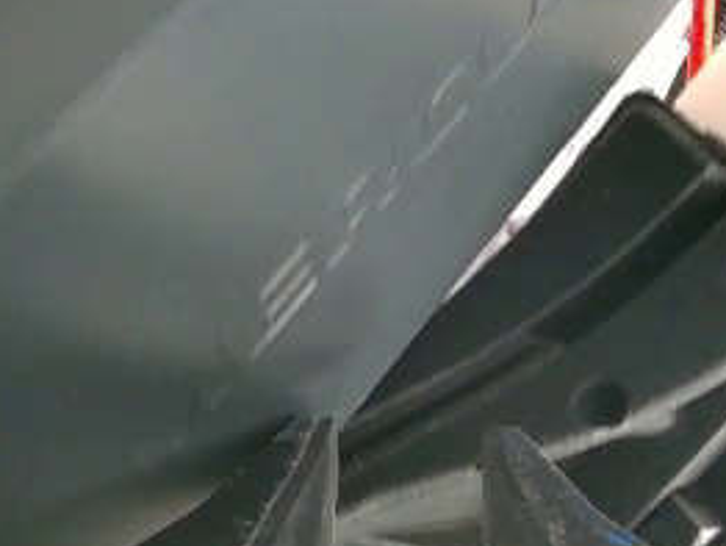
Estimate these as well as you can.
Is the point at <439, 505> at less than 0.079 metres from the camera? no
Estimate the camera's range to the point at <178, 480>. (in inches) It's roughly 5.0 inches from the lens.
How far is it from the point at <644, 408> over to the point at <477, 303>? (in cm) roughly 3.4 centimetres
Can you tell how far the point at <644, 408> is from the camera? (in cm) Close to 17.1 centimetres.
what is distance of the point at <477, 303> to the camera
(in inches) The point at <477, 303> sits about 7.4 inches away.
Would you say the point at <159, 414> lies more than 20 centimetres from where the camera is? no
